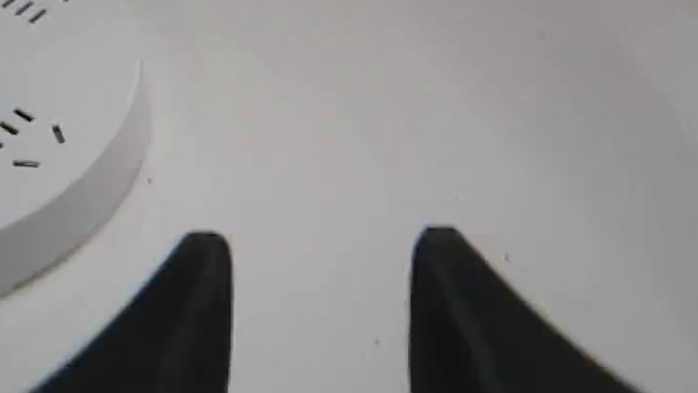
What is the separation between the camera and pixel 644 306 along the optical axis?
0.306m

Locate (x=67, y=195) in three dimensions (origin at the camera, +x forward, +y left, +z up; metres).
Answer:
(0.280, 0.084, 0.000)

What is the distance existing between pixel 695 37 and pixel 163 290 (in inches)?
12.88

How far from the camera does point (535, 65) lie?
36.1 cm

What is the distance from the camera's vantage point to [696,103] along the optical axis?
35.6 cm

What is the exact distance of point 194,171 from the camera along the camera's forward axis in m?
0.321

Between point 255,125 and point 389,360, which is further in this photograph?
point 255,125

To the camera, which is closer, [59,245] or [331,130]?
[59,245]

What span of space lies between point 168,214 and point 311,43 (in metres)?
0.092

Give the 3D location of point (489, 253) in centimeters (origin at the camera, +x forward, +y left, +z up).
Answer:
(31.2, -4.5, -1.8)

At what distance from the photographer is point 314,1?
0.372m

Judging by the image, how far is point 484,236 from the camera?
1.036ft

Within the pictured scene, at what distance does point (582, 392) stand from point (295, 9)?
30.4 centimetres

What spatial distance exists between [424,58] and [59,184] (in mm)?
149

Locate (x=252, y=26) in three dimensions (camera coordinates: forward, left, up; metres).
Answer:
(0.362, 0.038, 0.067)

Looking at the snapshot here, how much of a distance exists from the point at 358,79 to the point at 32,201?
0.130 m

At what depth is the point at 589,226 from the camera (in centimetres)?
32.1

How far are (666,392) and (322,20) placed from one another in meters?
0.179

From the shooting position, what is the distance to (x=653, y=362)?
0.296 metres

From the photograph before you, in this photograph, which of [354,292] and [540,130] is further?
[540,130]

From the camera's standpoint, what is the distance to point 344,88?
34.6 cm
